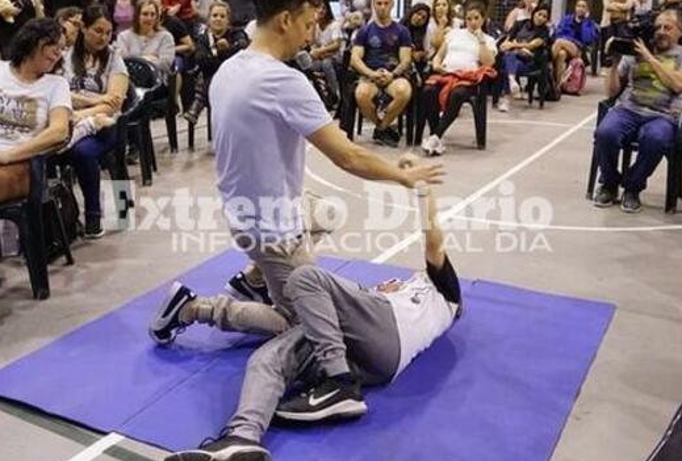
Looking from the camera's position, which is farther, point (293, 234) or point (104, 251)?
point (104, 251)

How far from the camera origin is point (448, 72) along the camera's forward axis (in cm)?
640

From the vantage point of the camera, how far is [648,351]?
294 centimetres

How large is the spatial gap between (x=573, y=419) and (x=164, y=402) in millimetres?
1291

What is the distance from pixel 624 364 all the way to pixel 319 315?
1.17 meters

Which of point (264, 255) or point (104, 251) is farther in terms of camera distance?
point (104, 251)

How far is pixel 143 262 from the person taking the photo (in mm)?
3776

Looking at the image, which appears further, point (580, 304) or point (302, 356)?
point (580, 304)

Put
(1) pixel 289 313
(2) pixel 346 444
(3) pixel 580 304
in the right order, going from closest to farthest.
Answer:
(2) pixel 346 444
(1) pixel 289 313
(3) pixel 580 304

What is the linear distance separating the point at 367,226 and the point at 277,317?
65.4 inches

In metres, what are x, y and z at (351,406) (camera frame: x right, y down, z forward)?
(0.03, 0.53, 2.39)

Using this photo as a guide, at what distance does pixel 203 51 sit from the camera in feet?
21.1

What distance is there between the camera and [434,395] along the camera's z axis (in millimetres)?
2586

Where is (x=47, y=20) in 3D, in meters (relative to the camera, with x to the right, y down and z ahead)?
(-1.29, -0.92, 3.40)

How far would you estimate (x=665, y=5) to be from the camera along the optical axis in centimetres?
505

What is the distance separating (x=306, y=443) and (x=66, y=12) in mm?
3114

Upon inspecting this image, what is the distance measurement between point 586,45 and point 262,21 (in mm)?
8357

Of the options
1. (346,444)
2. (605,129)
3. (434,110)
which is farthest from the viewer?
(434,110)

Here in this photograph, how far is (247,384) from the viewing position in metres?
2.34

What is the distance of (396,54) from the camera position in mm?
6473

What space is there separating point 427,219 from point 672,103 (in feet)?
8.45

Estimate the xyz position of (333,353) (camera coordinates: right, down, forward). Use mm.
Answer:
(-25, 382, 2437)

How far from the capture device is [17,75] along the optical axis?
3411 millimetres
